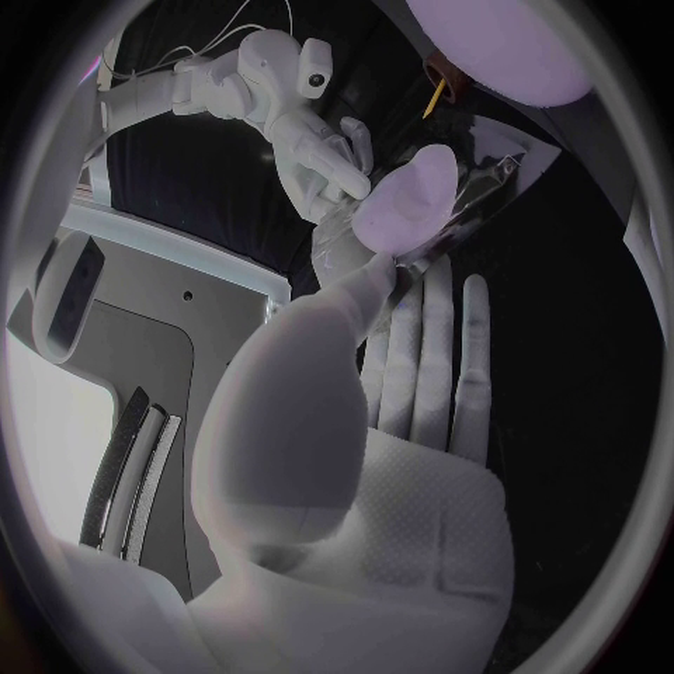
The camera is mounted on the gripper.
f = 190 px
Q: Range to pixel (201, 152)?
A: 71.1 centimeters
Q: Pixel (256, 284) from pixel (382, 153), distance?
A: 118.4 centimeters
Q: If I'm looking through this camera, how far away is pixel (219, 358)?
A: 116.1 centimeters
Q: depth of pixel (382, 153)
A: 81.8 centimeters
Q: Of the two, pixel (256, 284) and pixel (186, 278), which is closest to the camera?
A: Pixel (186, 278)
